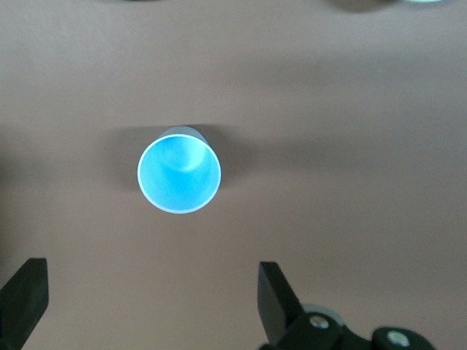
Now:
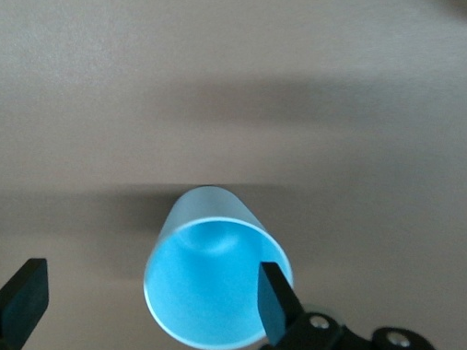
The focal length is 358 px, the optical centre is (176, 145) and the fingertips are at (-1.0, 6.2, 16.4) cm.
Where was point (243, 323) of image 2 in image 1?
[200, 199]
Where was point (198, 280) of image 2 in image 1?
[175, 182]
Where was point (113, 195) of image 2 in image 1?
[119, 135]
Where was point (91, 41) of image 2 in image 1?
[100, 36]
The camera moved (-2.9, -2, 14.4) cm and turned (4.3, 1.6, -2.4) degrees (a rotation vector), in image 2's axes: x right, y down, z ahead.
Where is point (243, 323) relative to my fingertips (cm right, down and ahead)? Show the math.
In image 1: (200, 199)
Lens distortion: small
Corrected for the turn = (200, 199) rotated by (-4.3, -1.6, 2.4) degrees = (187, 228)
Shift in y = 228 - 323 = -95 px
Pixels from centre = 228 - 145 = 83 px
Depth = (focal length * move down - pixels from centre * move ahead) / shift = (358 * (-2) - 83 * 14.4) / (-95) = (-716 - 1195.2) / (-95) = -1911.2 / (-95) = 20.1 cm
Right of the camera = (x - centre x) * depth / focal length = (243 - 176) * 20.1 / 358 = 3.8 cm
Down from the camera = (y - centre y) * depth / focal length = (323 - 145) * 20.1 / 358 = 10.0 cm
From the fingertips = (right, down, depth) - fingertips = (3.8, 10.0, 20.1) - (-1.0, 6.2, 16.4) = (4.8, 3.8, 3.7) cm
Between the fingers? no
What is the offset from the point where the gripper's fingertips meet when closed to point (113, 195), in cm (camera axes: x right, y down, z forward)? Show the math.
In image 1: (119, 135)
Lens distortion: small
Corrected for the turn = (119, 135) rotated by (-4.3, -1.6, 2.4) degrees = (109, 159)
Shift in y = 159 - 195 = -36 px
Pixels from centre = 159 - 145 = 14 px
Depth = (focal length * move down - pixels from centre * move ahead) / shift = (358 * (-2) - 14 * 14.4) / (-36) = (-716 - 201.6) / (-36) = -917.6 / (-36) = 25.5 cm
Right of the camera = (x - centre x) * depth / focal length = (113 - 176) * 25.5 / 358 = -4.5 cm
Down from the camera = (y - centre y) * depth / focal length = (195 - 145) * 25.5 / 358 = 3.6 cm
From the fingertips = (right, down, depth) - fingertips = (-4.5, 3.6, 25.5) - (-1.0, 6.2, 16.4) = (-3.5, -2.6, 9.1) cm
Between the fingers? no
